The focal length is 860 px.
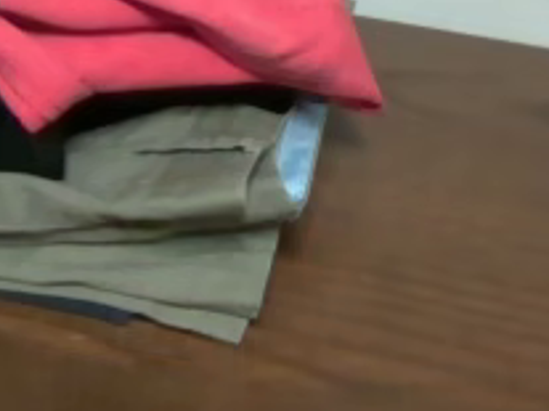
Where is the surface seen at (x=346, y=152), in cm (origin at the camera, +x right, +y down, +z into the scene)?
(3.9, -2.8, 45.4)

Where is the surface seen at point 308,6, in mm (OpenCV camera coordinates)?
(14, -78, 336)

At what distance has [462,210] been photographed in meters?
0.425

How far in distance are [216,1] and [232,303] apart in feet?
0.374

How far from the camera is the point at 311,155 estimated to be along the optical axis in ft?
1.185

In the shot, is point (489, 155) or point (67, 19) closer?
point (67, 19)

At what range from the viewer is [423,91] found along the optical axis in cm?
52.2

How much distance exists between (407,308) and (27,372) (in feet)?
0.491

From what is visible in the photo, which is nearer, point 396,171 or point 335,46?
point 335,46

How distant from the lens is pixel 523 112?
20.40 inches

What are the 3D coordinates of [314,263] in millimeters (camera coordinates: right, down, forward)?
(19, 25, 379)

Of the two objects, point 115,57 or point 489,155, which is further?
point 489,155

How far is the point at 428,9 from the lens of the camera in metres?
0.588

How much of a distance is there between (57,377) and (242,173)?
0.314 feet

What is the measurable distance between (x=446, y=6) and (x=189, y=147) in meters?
0.309

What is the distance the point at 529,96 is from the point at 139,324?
1.028 feet

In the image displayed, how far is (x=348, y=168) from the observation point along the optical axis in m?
0.443

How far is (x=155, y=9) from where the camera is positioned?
327 mm

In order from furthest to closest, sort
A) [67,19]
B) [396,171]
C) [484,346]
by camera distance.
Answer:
1. [396,171]
2. [484,346]
3. [67,19]

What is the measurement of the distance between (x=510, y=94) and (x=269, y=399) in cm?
30.2

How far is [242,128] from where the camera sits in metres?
0.353

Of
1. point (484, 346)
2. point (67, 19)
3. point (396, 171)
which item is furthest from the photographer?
point (396, 171)

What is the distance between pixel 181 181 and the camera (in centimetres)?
32.2
